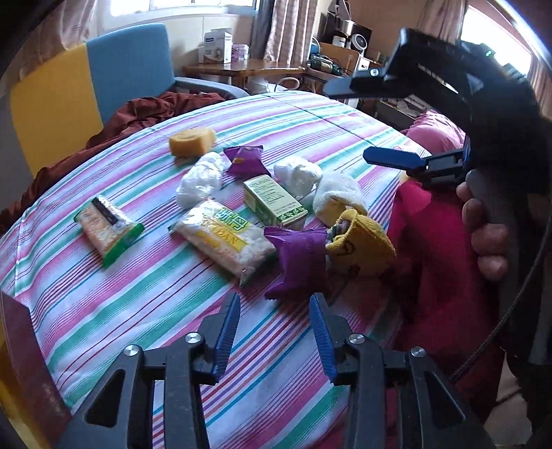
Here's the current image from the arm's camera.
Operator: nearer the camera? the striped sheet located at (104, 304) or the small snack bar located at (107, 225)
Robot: That would be the striped sheet.
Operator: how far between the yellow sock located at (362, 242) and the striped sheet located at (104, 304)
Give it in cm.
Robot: About 23.3 cm.
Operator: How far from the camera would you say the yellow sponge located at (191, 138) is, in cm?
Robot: 26.4 cm or so.
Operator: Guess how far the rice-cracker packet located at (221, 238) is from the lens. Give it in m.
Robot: The camera is 0.180 m from the rice-cracker packet located at (221, 238).
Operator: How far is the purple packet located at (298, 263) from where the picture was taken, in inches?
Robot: 6.2 in or so.
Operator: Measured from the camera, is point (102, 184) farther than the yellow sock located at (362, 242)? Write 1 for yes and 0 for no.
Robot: 1
